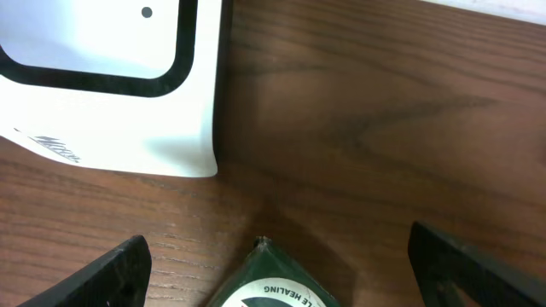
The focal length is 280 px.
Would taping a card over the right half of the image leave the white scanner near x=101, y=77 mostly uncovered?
Yes.
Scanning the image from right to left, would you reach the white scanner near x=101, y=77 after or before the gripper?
After.
